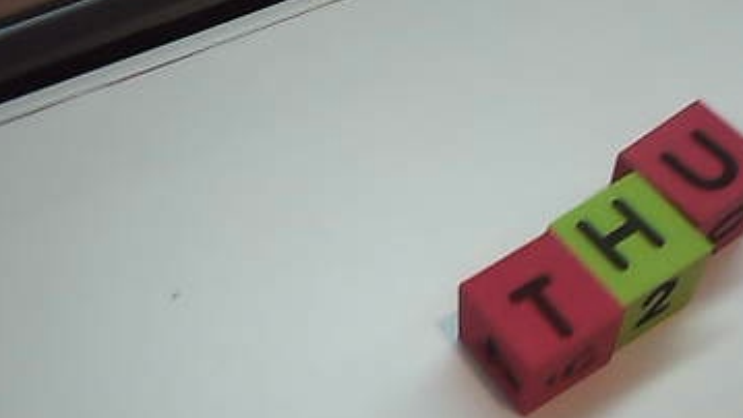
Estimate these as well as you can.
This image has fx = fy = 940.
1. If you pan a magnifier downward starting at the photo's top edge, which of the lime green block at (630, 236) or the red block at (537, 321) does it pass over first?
the lime green block
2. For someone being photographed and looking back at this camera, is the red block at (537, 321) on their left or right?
left
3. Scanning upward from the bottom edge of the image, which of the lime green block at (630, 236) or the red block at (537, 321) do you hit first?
the red block
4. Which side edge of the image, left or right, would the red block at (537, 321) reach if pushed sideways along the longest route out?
left
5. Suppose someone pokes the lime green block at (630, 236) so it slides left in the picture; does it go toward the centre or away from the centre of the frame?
toward the centre
